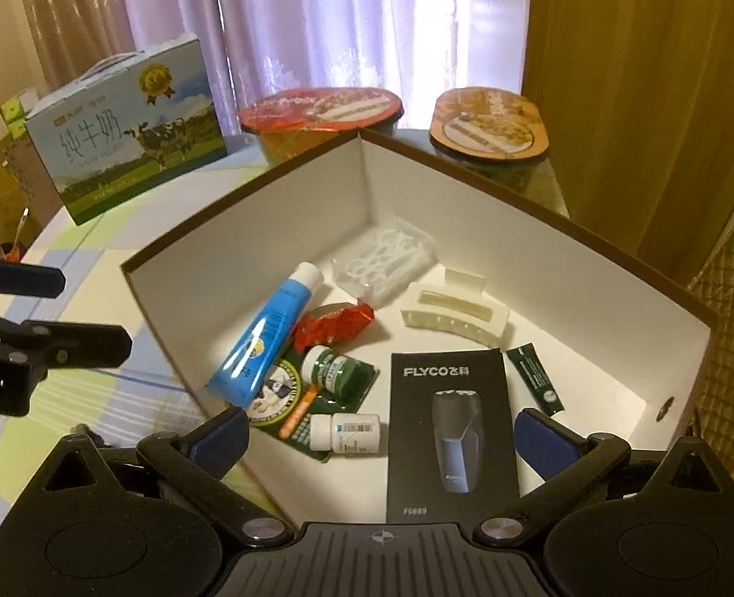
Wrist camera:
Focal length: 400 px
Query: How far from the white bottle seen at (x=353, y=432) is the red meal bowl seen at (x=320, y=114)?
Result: 14.0 inches.
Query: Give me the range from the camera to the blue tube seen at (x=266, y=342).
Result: 12.8 inches.
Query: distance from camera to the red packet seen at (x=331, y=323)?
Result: 12.4 inches.
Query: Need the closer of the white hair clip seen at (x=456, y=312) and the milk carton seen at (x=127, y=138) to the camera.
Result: The white hair clip.
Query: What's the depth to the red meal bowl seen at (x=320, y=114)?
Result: 17.3 inches.
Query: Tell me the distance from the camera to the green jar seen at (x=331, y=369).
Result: 11.3 inches.
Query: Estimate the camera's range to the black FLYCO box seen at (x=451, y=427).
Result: 9.2 inches.
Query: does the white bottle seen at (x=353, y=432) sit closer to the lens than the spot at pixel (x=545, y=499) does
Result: No.
